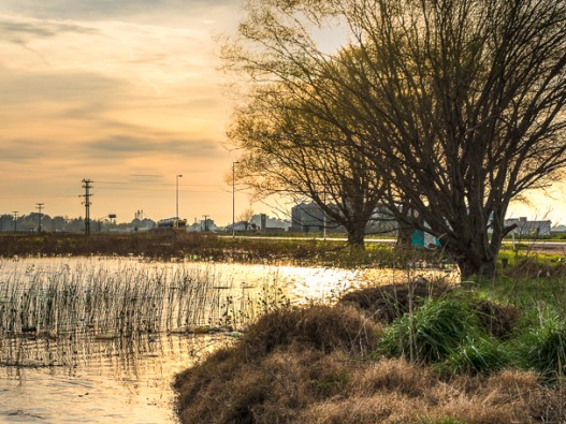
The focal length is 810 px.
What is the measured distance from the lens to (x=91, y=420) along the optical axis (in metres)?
12.6

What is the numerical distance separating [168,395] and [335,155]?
12.2 metres

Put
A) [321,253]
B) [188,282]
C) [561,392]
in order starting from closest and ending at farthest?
[561,392], [188,282], [321,253]

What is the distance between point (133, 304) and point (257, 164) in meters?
6.49

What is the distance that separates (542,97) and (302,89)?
6.52 metres

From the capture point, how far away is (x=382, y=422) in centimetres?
946

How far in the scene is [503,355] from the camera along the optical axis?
11.6 metres

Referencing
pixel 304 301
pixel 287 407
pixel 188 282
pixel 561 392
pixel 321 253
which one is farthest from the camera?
pixel 321 253

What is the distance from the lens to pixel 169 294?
2900 centimetres

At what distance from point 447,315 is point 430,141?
10.6 m

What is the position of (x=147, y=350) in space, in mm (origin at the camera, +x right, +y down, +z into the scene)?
(-3325, 3427, 19608)

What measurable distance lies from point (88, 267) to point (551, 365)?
36777 millimetres

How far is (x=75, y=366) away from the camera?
17.2 meters

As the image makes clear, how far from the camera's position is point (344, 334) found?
46.4 feet

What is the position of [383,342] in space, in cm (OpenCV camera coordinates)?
(154, 207, 1310)

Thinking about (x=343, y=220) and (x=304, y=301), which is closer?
(x=304, y=301)

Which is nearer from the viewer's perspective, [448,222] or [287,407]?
[287,407]

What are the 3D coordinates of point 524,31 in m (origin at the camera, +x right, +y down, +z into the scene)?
(6.07, -4.61, 22.71)

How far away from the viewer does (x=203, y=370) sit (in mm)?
14554

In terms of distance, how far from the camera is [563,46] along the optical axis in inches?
906

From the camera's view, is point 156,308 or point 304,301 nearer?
point 304,301

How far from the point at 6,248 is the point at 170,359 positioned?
53562 millimetres

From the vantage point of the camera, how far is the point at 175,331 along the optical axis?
22.5 meters
